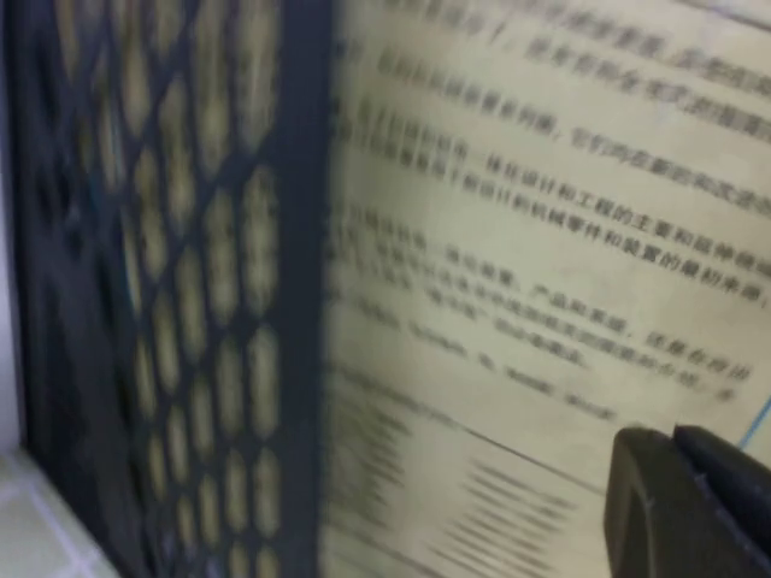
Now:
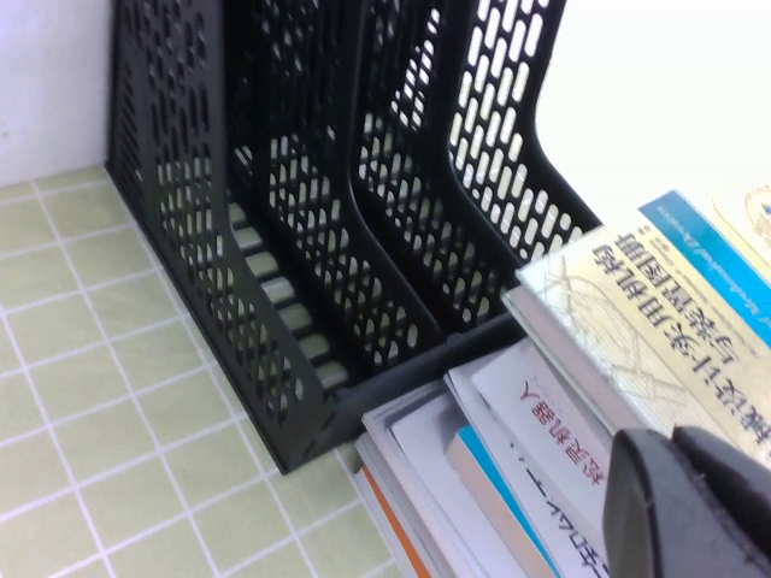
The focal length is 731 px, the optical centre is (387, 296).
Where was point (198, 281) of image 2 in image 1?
out of view
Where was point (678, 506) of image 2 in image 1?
on the gripper
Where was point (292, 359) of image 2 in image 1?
out of view
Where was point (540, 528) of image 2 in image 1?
out of view
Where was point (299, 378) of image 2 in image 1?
out of view
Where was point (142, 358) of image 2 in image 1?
out of view
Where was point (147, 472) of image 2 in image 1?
out of view
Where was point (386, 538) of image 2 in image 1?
out of view
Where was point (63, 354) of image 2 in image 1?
out of view
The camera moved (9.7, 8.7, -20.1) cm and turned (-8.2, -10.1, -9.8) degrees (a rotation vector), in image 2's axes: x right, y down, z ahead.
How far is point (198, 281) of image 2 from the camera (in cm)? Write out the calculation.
In image 1: out of view, so can't triangulate
Depth by eye ≈ 48.6 cm
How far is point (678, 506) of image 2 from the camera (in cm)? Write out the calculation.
In image 1: it moves with the camera, so can't triangulate
Depth by eye ≈ 8.8 cm
